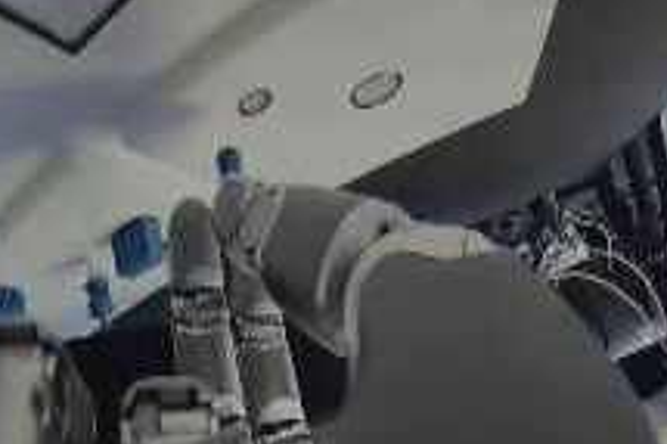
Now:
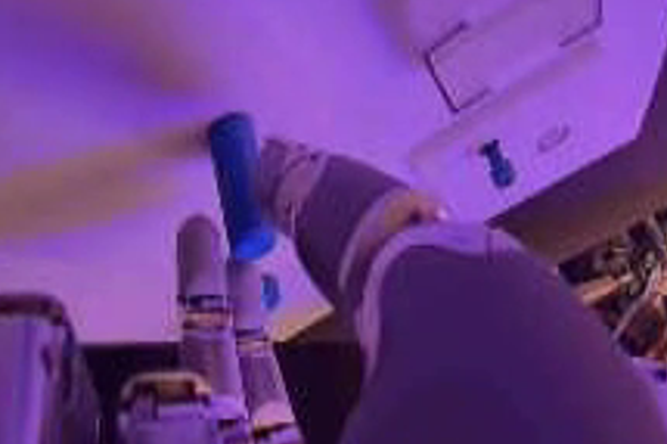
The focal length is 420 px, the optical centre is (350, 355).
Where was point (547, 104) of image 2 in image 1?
[351, 32]
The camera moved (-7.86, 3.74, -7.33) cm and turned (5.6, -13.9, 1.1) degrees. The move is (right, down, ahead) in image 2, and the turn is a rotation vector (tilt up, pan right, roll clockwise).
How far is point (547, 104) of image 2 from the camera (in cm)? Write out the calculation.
Same point in image 1: (351, 32)
Lens distortion: too large to triangulate
Estimated depth ≈ 20.0 cm
